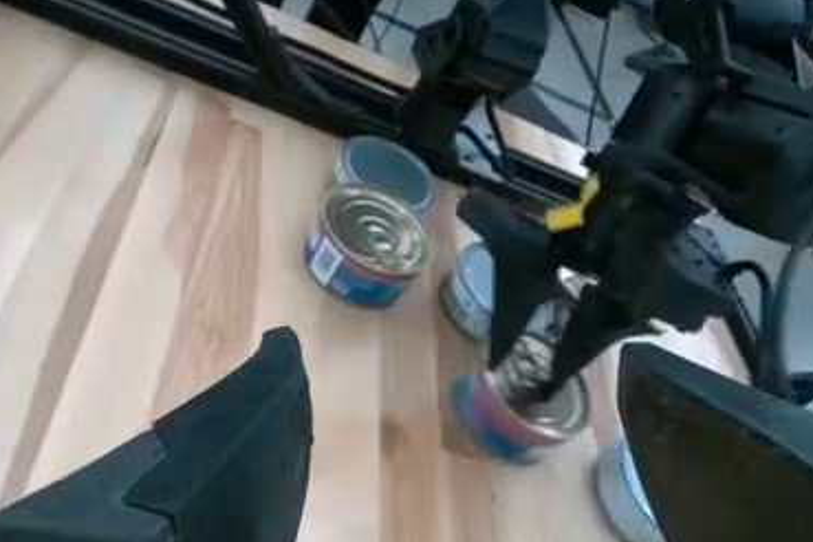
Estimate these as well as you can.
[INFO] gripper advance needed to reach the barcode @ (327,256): 0.35 meters
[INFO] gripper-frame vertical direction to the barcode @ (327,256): down
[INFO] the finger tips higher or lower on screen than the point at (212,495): higher
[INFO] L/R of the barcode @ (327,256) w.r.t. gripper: left
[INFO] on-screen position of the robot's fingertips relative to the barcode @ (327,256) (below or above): below
